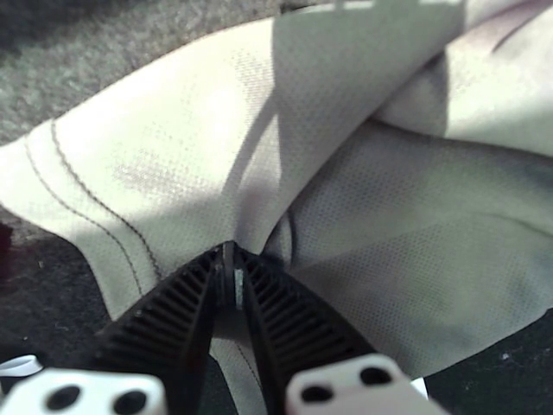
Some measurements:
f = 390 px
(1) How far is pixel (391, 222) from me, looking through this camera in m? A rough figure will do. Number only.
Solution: 0.13
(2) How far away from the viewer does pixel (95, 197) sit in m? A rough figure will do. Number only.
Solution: 0.12
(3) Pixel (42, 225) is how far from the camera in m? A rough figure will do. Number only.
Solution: 0.12
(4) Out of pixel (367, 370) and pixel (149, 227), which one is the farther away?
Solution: pixel (149, 227)
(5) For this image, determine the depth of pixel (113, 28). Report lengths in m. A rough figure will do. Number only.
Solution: 0.10
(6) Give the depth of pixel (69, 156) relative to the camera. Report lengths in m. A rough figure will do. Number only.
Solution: 0.11
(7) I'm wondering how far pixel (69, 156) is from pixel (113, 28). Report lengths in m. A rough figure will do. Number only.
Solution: 0.04
